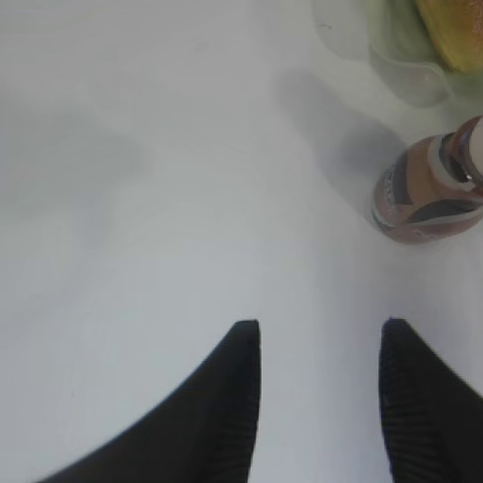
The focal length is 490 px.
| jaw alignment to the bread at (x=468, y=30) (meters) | 0.098 right, 0.074 up |
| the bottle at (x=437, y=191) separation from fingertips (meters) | 0.150 |
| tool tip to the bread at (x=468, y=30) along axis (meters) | 0.245 |
